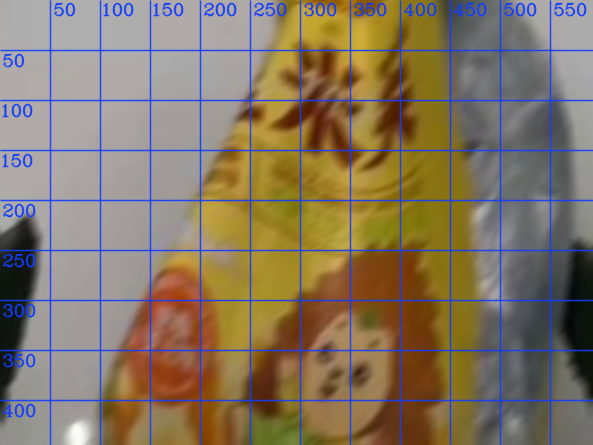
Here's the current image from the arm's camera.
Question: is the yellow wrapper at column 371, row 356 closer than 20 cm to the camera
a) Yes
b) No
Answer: a

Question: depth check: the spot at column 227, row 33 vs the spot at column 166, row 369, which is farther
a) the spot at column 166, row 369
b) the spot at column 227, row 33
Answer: b

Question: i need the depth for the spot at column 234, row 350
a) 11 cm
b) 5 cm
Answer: a

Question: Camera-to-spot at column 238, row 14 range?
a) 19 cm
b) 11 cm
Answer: a

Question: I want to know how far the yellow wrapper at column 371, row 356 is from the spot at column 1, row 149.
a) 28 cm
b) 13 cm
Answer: b

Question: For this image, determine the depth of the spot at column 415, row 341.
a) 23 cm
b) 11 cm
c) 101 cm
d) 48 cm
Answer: b

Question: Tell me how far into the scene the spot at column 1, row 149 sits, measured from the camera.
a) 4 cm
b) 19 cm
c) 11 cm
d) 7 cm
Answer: b

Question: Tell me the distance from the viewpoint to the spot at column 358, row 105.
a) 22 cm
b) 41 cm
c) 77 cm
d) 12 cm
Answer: d

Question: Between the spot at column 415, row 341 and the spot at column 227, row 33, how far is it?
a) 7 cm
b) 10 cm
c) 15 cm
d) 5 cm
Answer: b

